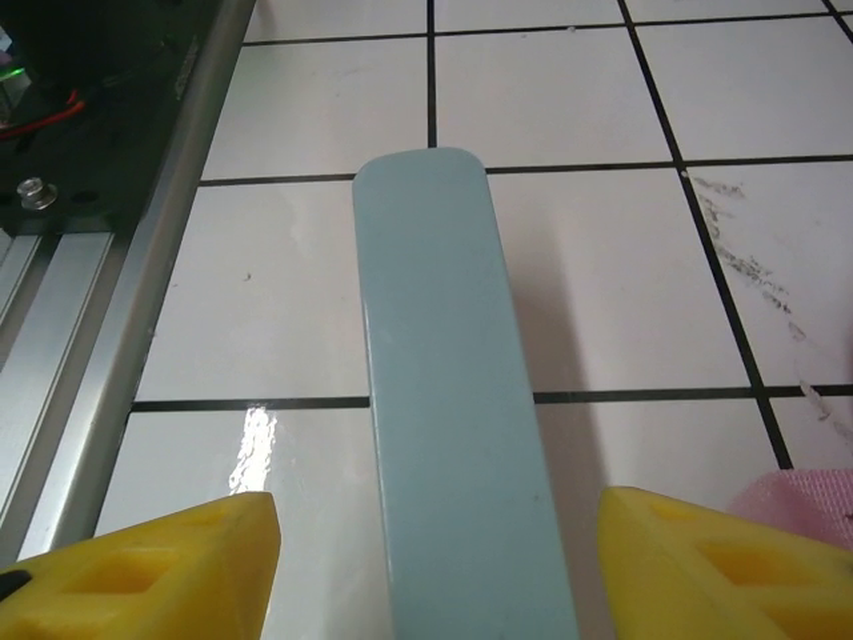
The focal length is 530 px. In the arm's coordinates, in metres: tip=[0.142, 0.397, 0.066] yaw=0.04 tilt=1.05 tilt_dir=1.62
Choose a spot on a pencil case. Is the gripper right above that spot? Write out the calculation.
Pencil case: pixel (453, 402)
Going straight down, the gripper lands at: (437, 519)
Error right in the image: about 0.004 m
Error up in the image: about 0.021 m
Image right, in the arm's axes = (cos(yaw), sin(yaw)) = (cos(0.04), sin(0.04)) = (0.999, 0.040)
Image up, in the arm's axes = (-sin(yaw), cos(yaw)) = (-0.040, 0.999)
Move = error right * image right + error up * image up = 0.004 * (0.999, 0.040) + 0.021 * (-0.040, 0.999) = (0.003, 0.021) m
New position = tip + move = (0.142, 0.397) + (0.003, 0.021) = (0.145, 0.418) m
Length of the move = sqrt(0.003^2 + 0.021^2) = 0.021 m
Lined up (within 0.02 m)? 0.021 >= 0.02, so no
